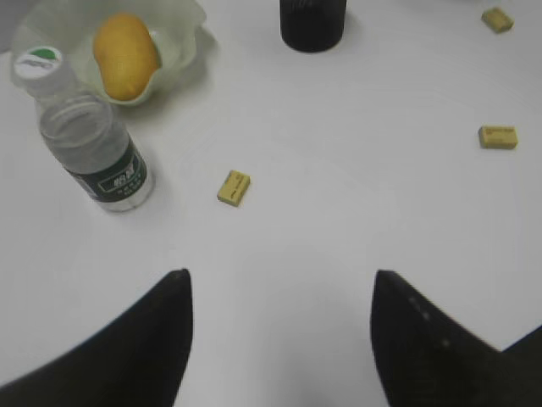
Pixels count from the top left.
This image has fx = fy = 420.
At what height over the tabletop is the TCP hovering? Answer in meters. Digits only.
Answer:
0.236
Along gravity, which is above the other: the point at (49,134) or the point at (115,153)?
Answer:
point at (49,134)
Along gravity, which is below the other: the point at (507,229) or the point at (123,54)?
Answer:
point at (507,229)
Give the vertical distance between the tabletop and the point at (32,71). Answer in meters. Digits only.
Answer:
0.167
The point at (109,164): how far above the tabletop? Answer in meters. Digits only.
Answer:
0.077
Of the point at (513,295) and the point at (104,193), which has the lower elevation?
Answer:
point at (513,295)
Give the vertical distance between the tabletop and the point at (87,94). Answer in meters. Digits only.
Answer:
0.126
